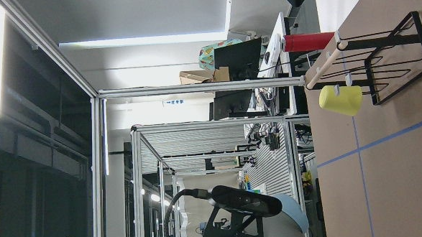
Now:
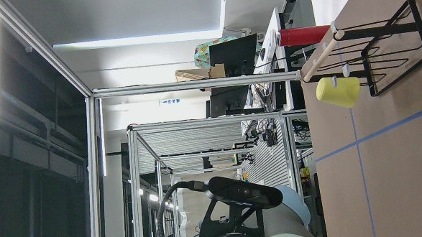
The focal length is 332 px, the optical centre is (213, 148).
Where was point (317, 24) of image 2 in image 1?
[322, 30]
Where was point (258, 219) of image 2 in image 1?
[258, 226]
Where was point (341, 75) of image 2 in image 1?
[344, 84]
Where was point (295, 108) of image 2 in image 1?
[298, 112]
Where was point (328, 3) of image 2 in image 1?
[333, 10]
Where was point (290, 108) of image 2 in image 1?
[293, 113]
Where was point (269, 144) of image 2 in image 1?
[271, 148]
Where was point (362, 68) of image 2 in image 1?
[365, 77]
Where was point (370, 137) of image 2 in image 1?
[371, 145]
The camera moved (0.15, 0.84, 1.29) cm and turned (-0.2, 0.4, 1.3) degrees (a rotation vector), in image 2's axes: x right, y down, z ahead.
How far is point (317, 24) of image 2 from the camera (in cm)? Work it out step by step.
Match in image 1: (322, 30)
Lens distortion: small
With the camera's turn undone = (322, 30) rotated by (0.2, -0.4, -1.3) degrees = (317, 27)
Disparity in y = 27 - 24 = 3 px, too small to triangulate
Depth by eye ≈ 147.7 cm
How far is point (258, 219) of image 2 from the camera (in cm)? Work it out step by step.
Match in image 1: (258, 226)
Lens distortion: small
With the camera's turn undone = (258, 226) rotated by (0.2, -0.4, -1.3) degrees = (257, 224)
Disparity in y = 224 - 219 = 5 px, too small to triangulate
Depth by eye ≈ 38.7 cm
